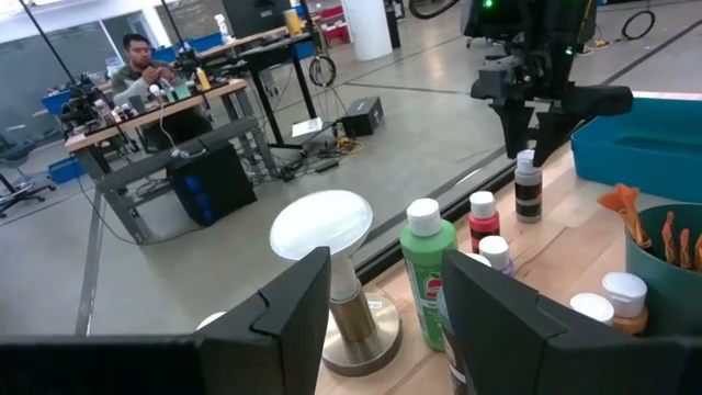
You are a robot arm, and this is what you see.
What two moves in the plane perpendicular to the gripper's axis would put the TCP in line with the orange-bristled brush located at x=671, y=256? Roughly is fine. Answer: The gripper should go 20 cm right and 6 cm down.
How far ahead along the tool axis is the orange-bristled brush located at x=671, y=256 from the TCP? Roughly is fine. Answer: Something like 11 cm.
